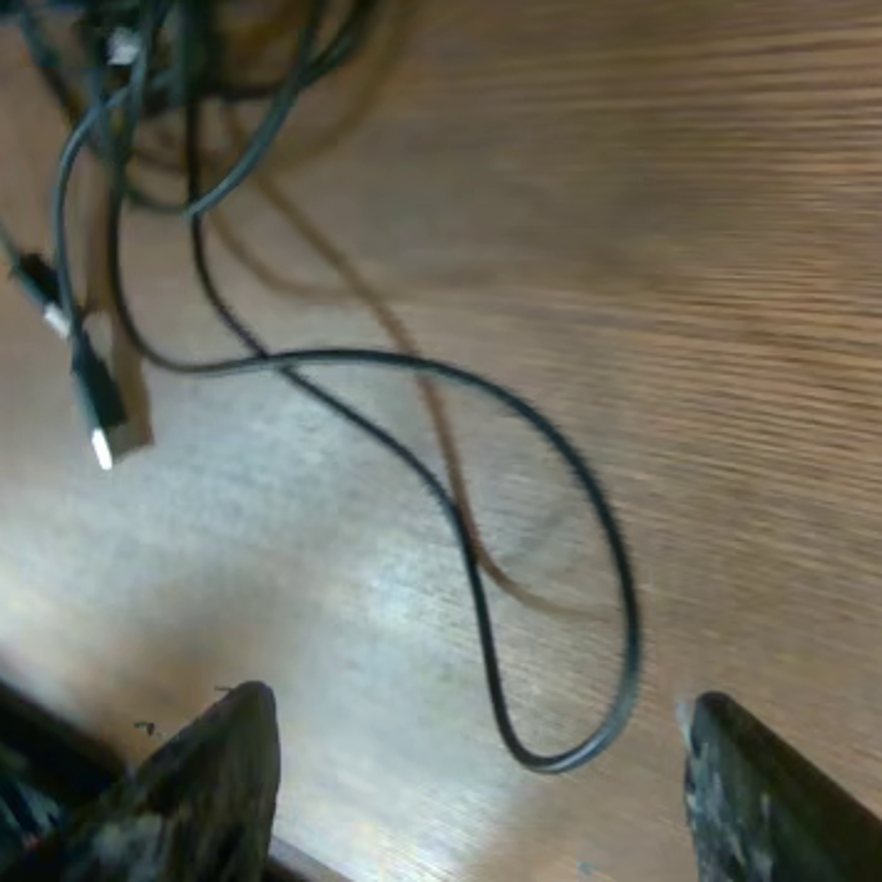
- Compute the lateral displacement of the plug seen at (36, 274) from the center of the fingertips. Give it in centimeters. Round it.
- left: 16 cm
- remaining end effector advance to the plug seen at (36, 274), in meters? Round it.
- 0.21 m
